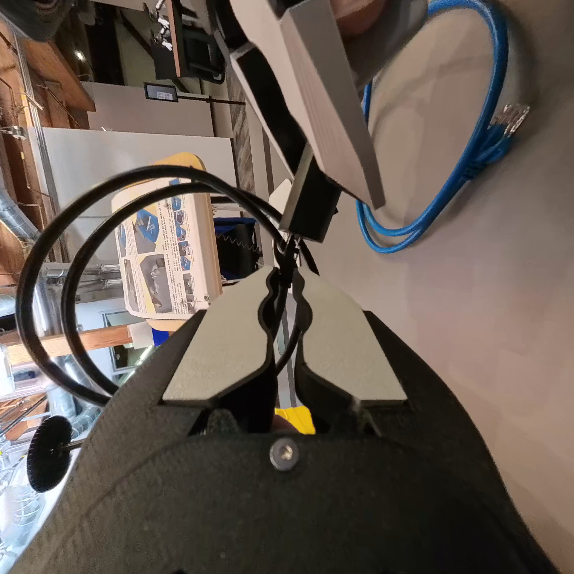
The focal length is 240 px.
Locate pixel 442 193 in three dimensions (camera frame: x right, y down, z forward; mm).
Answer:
(104, -62, 161)

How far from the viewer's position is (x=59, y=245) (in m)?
3.605

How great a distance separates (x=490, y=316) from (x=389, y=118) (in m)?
0.184

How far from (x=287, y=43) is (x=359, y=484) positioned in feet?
0.369

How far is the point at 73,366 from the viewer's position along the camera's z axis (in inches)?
120.80

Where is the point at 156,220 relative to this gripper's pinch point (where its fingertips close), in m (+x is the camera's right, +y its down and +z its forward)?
(-0.264, -0.124, 0.345)

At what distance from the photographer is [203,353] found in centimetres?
7.6

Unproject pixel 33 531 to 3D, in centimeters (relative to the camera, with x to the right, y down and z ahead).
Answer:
(-244.6, 235.9, 232.2)

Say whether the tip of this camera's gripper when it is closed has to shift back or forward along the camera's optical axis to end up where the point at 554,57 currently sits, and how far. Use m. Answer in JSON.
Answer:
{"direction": "back", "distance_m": 0.026}

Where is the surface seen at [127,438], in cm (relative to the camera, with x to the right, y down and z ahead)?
(-3.7, 3.5, 5.5)

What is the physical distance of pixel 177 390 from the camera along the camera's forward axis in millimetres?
65

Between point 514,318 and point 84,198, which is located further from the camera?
point 514,318

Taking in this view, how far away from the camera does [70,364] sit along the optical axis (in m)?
3.019

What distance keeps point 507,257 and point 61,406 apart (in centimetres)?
421.0

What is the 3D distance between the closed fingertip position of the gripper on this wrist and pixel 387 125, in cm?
18.1

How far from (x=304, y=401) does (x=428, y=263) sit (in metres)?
0.174

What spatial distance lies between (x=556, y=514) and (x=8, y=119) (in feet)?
16.048

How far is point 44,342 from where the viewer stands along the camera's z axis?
2.308 m

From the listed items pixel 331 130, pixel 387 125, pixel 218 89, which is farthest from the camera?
pixel 218 89

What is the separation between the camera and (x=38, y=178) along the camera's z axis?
3586 mm

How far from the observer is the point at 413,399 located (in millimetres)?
63

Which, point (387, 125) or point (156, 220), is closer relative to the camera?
point (387, 125)

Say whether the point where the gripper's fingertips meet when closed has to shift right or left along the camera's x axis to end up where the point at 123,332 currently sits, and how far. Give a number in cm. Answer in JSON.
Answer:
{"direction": "left", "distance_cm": 172.2}

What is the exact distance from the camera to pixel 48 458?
1444 millimetres

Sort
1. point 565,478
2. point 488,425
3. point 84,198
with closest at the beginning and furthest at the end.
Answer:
point 84,198
point 565,478
point 488,425

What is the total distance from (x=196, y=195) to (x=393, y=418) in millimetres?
440
